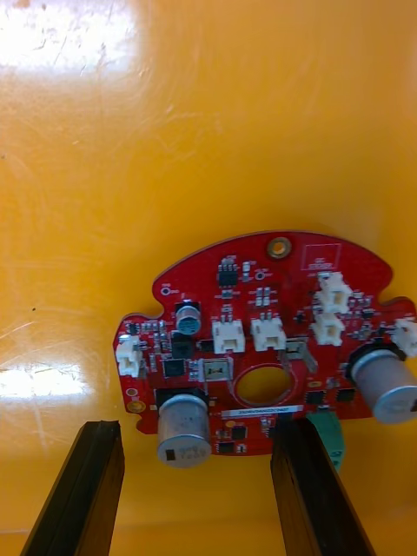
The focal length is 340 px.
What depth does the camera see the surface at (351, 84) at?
About 8.8 centimeters.
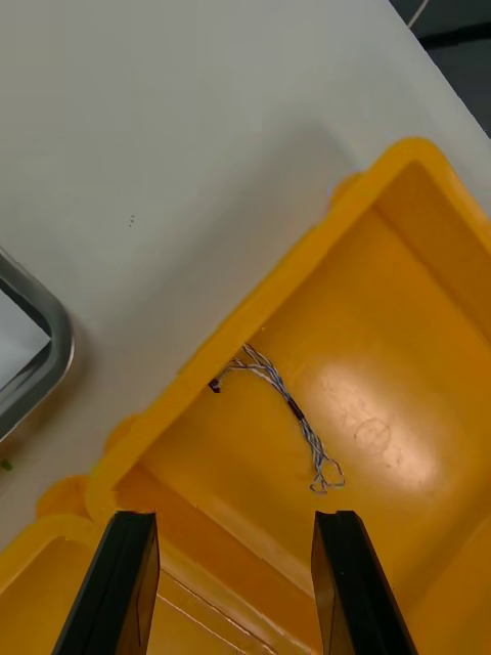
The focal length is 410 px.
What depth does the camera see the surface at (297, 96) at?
About 29.8 centimeters.
